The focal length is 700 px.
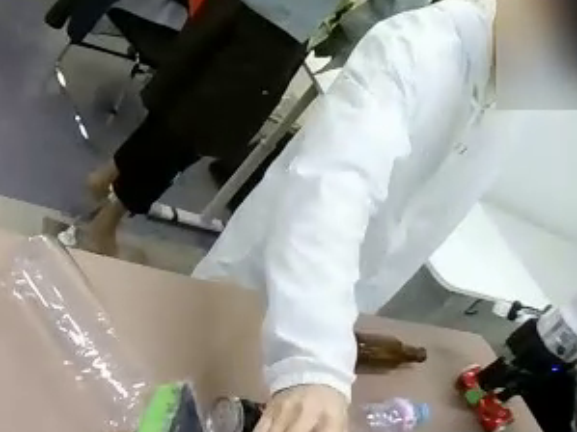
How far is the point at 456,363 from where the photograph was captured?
124.4 centimetres

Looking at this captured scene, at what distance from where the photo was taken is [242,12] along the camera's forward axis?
5.591 feet

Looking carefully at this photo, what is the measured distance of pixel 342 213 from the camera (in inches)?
30.01

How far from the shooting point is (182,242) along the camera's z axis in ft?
7.996

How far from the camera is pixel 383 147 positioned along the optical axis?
32.94 inches

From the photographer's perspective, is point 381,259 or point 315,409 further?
point 381,259

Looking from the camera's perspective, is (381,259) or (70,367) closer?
(70,367)

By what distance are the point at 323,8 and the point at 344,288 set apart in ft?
3.554

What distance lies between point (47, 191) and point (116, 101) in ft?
2.656

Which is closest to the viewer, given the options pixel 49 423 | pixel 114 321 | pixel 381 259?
pixel 49 423

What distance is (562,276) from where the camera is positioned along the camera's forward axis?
7.887 ft

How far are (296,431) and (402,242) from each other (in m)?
0.519

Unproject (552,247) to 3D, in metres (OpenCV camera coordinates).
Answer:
(1.031, 0.129, 2.601)

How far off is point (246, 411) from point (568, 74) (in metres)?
0.588

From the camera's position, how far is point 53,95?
8.619ft

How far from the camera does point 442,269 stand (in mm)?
1528

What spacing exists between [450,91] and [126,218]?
1608mm

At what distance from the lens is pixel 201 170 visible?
2827 millimetres

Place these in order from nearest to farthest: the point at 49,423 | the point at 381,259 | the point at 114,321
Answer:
the point at 49,423, the point at 114,321, the point at 381,259

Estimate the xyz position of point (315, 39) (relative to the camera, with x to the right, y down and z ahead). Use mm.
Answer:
(64, -442, 1714)

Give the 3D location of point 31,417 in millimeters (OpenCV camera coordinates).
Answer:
(-240, 186, 604)

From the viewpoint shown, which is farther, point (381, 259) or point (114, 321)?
point (381, 259)

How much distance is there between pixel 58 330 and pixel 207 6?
4.140ft
